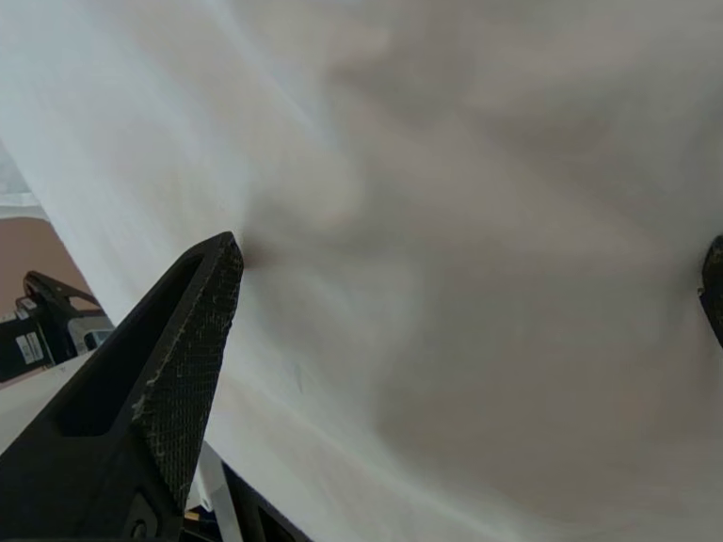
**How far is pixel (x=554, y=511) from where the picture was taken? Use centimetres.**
The depth is 14.0 cm.

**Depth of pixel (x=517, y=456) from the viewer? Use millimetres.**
Close to 140 mm.

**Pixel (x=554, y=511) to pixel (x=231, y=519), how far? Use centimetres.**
Around 44.4 cm, point to point.

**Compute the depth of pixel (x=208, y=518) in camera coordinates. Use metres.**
It's roughly 0.599 m from the lens.

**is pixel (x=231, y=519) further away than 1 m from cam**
No.

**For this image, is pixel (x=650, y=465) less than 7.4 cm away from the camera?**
No.

